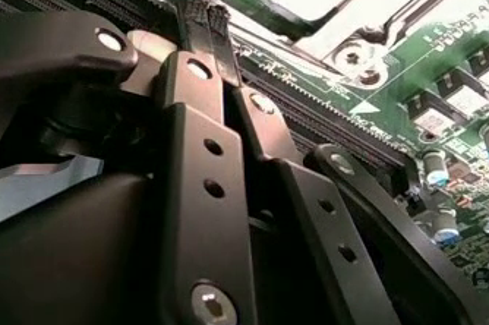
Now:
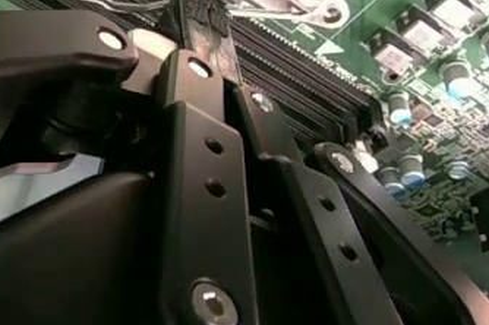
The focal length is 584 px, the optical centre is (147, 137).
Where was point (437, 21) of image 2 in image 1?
[481, 85]
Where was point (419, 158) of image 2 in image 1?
[452, 213]
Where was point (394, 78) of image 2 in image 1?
[431, 137]
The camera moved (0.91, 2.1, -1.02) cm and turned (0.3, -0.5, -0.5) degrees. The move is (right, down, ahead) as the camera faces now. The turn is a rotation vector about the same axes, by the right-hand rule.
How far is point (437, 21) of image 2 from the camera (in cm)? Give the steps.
In image 1: (481, 85)
Lens distortion: small
Without the rotation = (481, 85) rotated by (-0.3, 0.5, 0.5) degrees = (488, 91)
Disparity in y = 91 - 21 = 70 px
Pixels from centre = 91 - 137 = -46 px
Depth = (focal length × move down - pixels from centre × move ahead) / disparity = (584 × 2.1 - (-46) × (-1.02)) / 70 = (1226.4 - 46.92) / 70 = 1179.48 / 70 = 16.8 cm
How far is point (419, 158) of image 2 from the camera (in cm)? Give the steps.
In image 1: (452, 213)
Lens distortion: small
Without the rotation = (452, 213) rotated by (-0.3, 0.5, 0.5) degrees = (458, 219)
Disparity in y = 219 - 158 = 61 px
Pixels from centre = 219 - 137 = 82 px
Depth = (focal length × move down - pixels from centre × move ahead) / disparity = (584 × 2.1 - 82 × (-1.02)) / 61 = (1226.4 - (-83.64)) / 61 = 1310.04 / 61 = 21.5 cm
